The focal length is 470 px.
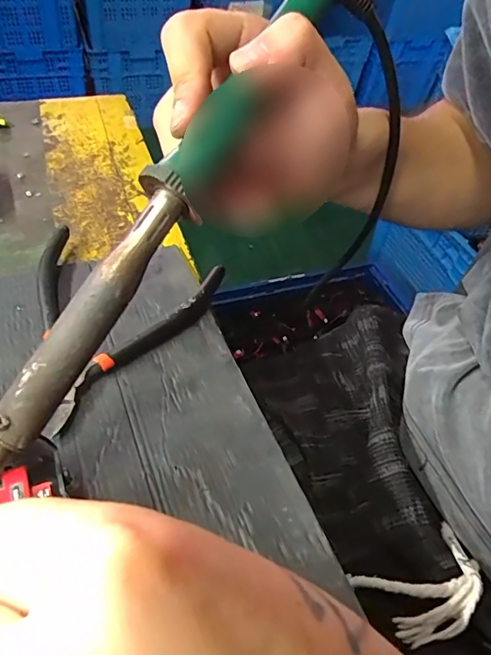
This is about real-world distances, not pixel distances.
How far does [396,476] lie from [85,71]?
1893 mm

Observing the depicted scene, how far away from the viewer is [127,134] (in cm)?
44.8

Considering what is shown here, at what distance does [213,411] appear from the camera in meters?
0.253

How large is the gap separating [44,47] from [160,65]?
1.340ft

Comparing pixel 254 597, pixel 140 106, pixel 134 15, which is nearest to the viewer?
pixel 254 597

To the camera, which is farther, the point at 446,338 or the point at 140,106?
the point at 140,106

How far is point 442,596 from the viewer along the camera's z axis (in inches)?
10.67

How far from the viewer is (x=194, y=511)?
0.717ft

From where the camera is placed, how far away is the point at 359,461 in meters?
0.352

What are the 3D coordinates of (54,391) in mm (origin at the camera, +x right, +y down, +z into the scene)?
(-76, 25, 182)

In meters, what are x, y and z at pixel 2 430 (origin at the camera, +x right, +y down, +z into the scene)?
(-0.093, 0.039, 0.174)

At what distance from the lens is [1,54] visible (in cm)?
152.0

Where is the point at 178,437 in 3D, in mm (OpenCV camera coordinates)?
(-35, 56, 240)

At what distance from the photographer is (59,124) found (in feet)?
1.481

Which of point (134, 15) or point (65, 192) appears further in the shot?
point (134, 15)

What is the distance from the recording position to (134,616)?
0.071 metres

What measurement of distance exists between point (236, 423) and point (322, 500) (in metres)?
0.123

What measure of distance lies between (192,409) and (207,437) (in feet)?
0.063

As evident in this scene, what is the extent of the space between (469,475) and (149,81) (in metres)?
1.857

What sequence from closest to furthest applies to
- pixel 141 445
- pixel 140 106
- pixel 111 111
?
pixel 141 445, pixel 111 111, pixel 140 106

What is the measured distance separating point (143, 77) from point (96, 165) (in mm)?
1577

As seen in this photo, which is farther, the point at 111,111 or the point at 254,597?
the point at 111,111

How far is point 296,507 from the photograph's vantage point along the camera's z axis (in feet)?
0.729
